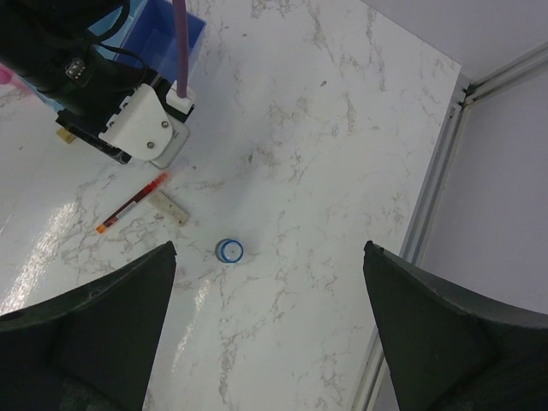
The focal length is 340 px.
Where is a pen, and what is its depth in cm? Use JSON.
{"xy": [160, 179], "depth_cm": 44.8}
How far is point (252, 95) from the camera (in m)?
0.50
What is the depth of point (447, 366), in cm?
7.9
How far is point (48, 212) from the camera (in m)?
0.41
